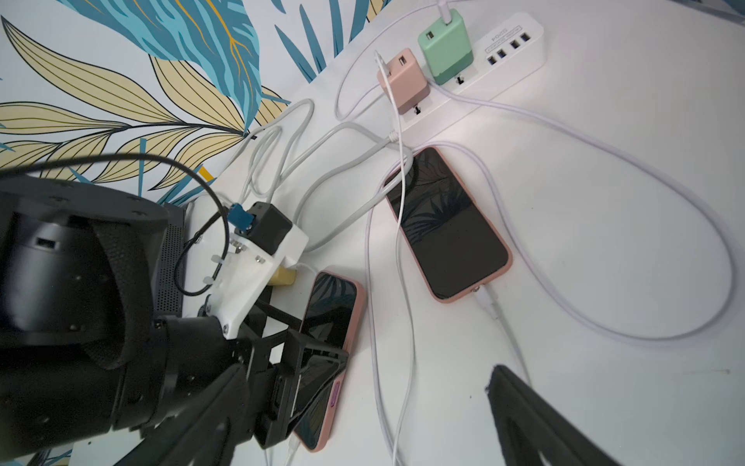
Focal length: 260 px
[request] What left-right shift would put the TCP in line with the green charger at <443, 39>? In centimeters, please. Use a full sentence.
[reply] Taken left-right from the claw, the green charger at <443, 39> is located 7.0 cm to the right.
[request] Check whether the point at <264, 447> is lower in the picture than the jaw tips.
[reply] Yes.
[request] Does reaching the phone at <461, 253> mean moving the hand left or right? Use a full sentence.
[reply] The lateral correction needed for the phone at <461, 253> is to the right.
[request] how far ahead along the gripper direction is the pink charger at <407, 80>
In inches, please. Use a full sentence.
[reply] The approach-axis offset between the TCP and the pink charger at <407, 80> is 9.4 in.
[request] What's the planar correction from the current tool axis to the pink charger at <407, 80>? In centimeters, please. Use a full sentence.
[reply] The in-plane displacement from the gripper axis to the pink charger at <407, 80> amounts to 3.9 cm to the right and 9.6 cm up.
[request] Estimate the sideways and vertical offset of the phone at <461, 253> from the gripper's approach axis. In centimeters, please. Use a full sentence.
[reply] The alignment correction needed for the phone at <461, 253> in the gripper's frame is 8.3 cm to the right and 3.3 cm down.
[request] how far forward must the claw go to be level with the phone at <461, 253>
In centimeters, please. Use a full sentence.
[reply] The forward offset of the phone at <461, 253> from the gripper's fingertips along the gripper's axis is 13.6 cm.
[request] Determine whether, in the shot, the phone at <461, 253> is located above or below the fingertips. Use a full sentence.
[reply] The phone at <461, 253> appears above the fingertips in the shot.
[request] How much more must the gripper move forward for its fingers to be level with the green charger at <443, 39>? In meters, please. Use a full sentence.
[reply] The forward distance from the fingertips along the gripper's pointing direction to the green charger at <443, 39> is 0.232 m.
